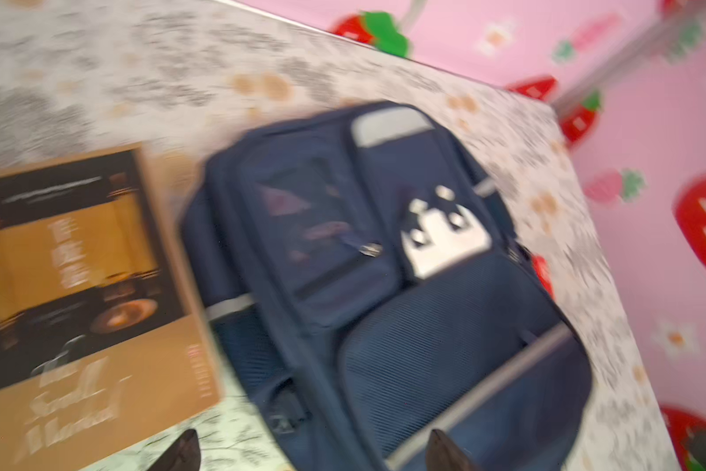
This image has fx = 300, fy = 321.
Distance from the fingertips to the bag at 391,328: 174 millimeters.
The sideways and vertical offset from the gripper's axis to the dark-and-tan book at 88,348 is 151 millimeters left and 44 millimeters down.
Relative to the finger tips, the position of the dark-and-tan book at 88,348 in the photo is higher.
